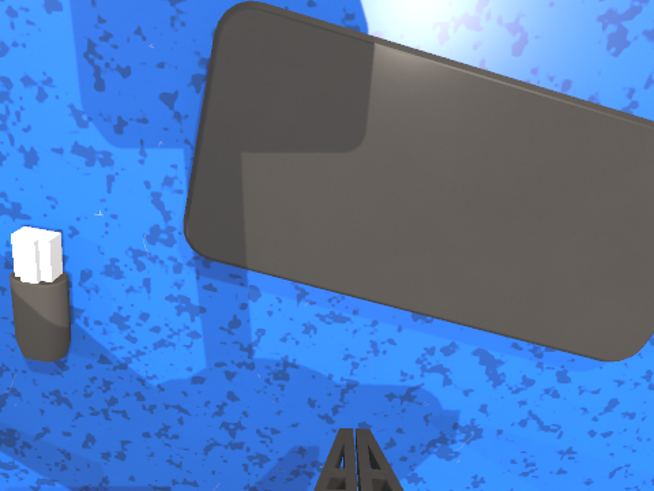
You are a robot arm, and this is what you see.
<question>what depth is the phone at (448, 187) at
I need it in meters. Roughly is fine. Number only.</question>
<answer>0.13</answer>
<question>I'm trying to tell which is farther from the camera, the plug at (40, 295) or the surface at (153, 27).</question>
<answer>plug at (40, 295)</answer>
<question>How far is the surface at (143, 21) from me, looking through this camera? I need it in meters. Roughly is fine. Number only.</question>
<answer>0.12</answer>
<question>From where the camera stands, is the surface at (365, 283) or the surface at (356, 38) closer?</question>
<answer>surface at (356, 38)</answer>
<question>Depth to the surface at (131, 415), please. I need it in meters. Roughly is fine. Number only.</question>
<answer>0.18</answer>
